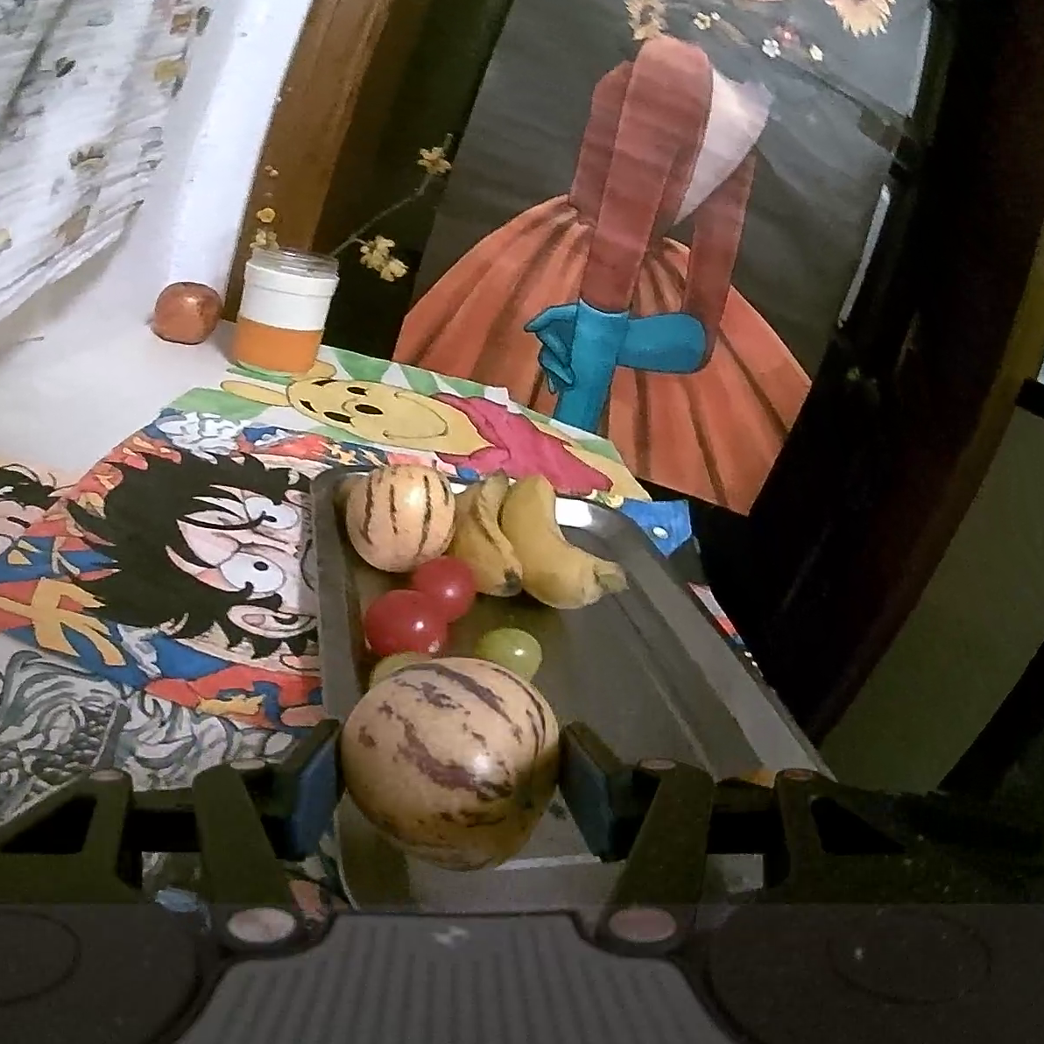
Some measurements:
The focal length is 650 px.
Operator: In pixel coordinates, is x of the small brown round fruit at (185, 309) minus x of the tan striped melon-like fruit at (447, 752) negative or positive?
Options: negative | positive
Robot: negative
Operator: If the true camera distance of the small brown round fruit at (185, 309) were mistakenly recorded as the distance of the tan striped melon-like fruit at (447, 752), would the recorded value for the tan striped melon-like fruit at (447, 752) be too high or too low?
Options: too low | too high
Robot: too high
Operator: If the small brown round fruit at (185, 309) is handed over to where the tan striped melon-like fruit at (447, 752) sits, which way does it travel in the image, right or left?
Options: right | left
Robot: right
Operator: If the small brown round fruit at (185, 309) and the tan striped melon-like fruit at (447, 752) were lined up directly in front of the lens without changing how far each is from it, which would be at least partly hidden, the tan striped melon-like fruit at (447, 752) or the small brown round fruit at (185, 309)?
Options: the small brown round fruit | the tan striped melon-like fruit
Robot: the small brown round fruit
